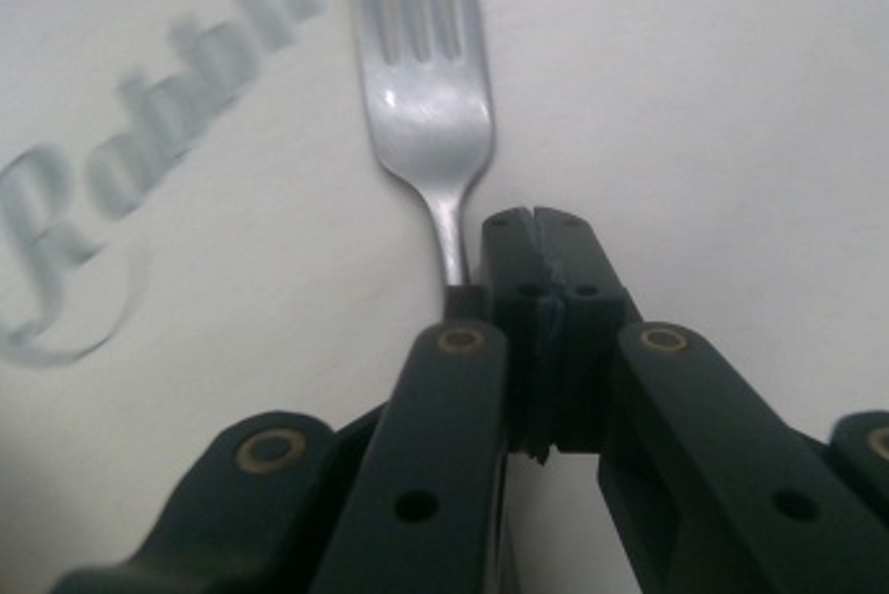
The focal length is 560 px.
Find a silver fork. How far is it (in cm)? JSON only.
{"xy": [421, 45], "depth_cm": 10.6}
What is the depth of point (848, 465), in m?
0.06
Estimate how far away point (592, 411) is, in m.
0.09
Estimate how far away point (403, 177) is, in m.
0.10
